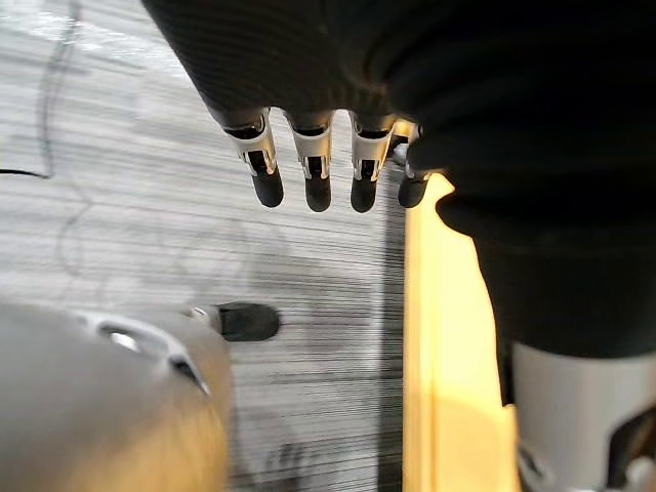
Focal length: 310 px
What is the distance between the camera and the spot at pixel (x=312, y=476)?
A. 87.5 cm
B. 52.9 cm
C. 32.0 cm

B.

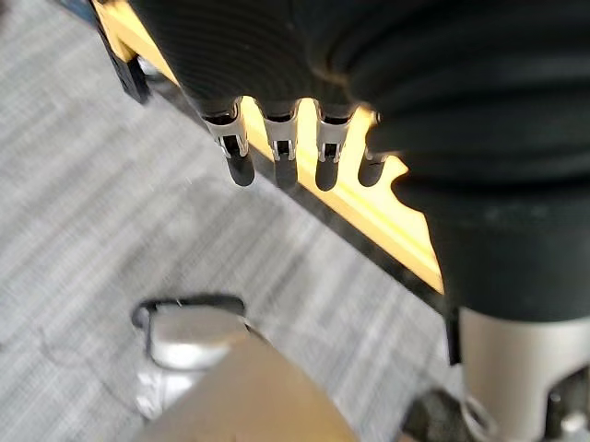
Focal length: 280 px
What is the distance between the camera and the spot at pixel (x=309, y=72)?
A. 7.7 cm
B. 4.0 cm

A.

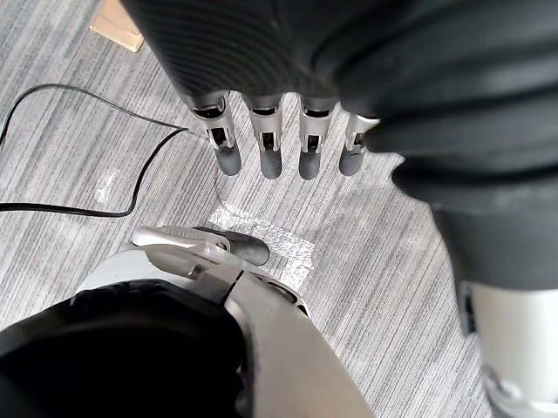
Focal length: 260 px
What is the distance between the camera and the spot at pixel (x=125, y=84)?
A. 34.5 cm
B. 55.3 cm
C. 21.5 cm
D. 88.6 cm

B.

